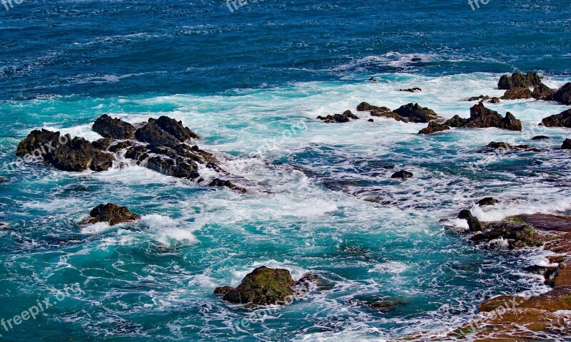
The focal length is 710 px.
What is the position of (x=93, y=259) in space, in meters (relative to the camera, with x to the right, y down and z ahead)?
(-7.25, 3.35, 26.89)

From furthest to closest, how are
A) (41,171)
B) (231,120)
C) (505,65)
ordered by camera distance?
(505,65) → (231,120) → (41,171)

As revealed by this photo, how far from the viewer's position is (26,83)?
179ft

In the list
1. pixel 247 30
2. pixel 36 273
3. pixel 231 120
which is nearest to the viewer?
pixel 36 273

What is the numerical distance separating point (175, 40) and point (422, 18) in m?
26.6

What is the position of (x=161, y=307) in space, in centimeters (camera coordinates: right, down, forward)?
(-406, 448, 2339)

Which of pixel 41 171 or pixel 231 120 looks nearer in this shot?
pixel 41 171

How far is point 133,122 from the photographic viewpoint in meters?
43.8

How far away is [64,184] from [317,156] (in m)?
13.1

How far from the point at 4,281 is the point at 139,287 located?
493 centimetres

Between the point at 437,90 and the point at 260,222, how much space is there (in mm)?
25640

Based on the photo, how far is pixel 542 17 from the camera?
73.2m

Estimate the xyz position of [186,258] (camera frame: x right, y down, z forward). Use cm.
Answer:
(-373, 332, 2692)

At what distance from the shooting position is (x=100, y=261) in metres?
26.8

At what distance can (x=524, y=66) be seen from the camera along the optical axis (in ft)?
186

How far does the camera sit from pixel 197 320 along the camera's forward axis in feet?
73.7

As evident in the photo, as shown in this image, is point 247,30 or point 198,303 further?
point 247,30

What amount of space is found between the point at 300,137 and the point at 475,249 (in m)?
17.1

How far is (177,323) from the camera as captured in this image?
73.4 ft

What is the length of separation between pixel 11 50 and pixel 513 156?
153ft

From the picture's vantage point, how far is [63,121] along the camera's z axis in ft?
149

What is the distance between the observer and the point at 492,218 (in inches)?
1134

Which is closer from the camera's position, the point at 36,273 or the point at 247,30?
the point at 36,273
